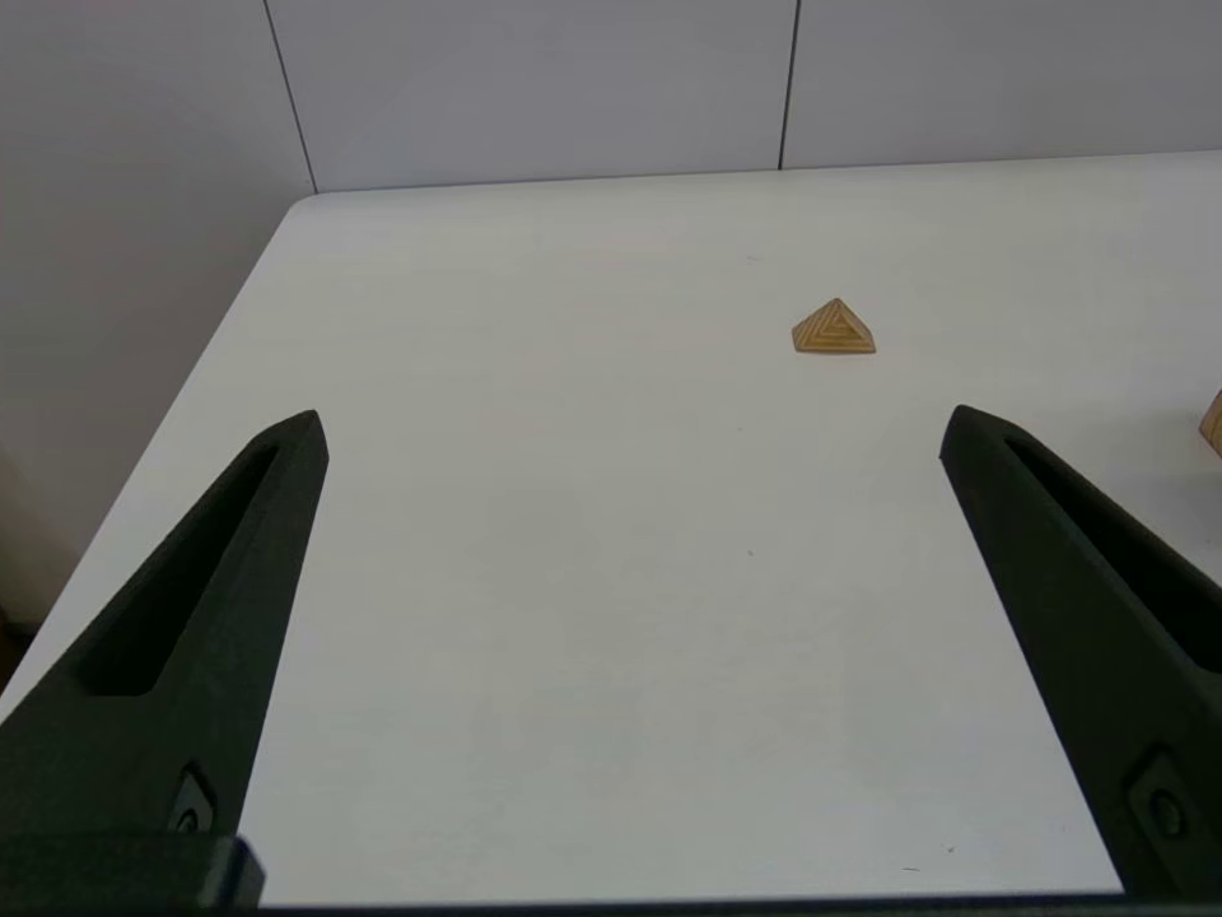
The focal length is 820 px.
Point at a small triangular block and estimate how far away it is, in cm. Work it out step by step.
Position in the image: (831, 333)
Opposite edges: (794, 326), (866, 326)
Size in the image = 866 - 794 = 72 px
True size ≈ 4.2 cm
Depth = focal length * true size / size in the image = 820 * 4.2 / 72 = 47.8 cm
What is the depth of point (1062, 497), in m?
0.101
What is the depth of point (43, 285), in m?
0.769
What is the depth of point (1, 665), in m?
1.213
